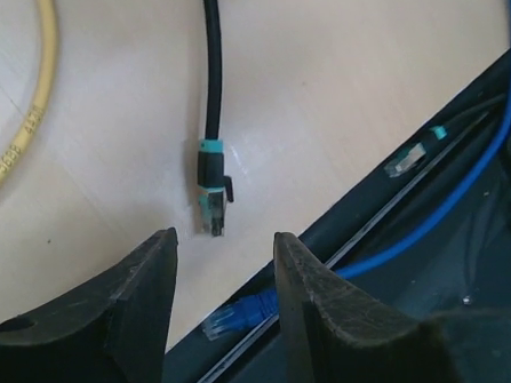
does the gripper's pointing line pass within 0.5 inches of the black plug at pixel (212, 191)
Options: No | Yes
No
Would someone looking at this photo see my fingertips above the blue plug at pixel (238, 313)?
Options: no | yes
yes
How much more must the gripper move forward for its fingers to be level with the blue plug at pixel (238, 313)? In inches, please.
0.4 inches
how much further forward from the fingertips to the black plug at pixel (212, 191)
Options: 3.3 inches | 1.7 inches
1.7 inches
